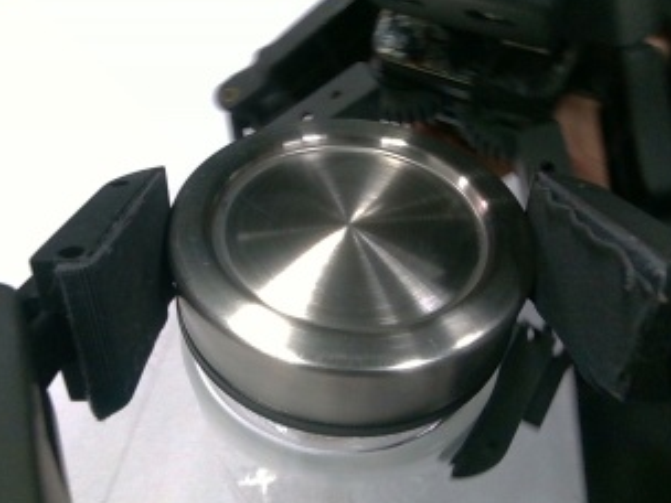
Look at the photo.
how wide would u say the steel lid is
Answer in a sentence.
That'd be about 6.8 cm.
